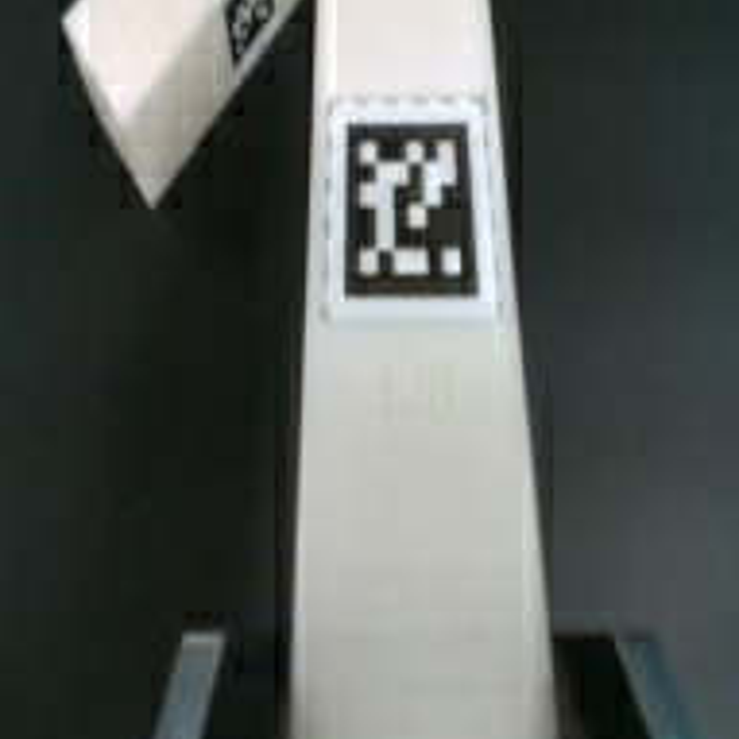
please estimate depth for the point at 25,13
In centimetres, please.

Around 22.8 centimetres

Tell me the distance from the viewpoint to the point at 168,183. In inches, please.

Around 8.5 inches

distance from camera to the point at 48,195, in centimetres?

Around 21.4 centimetres

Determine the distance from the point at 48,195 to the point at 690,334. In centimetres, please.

Around 22.8 centimetres

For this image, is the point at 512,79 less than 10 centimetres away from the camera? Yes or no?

No

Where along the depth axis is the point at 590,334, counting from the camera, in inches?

Around 8.5 inches

